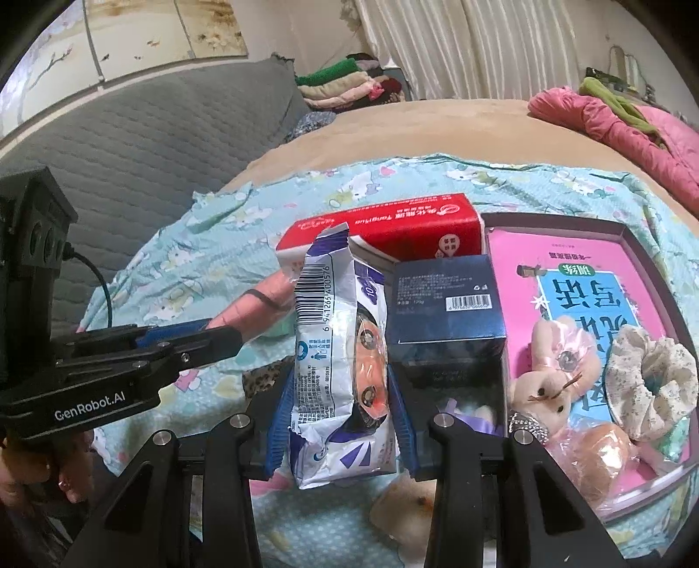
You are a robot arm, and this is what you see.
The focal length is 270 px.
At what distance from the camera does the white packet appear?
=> It's 9.6cm away.
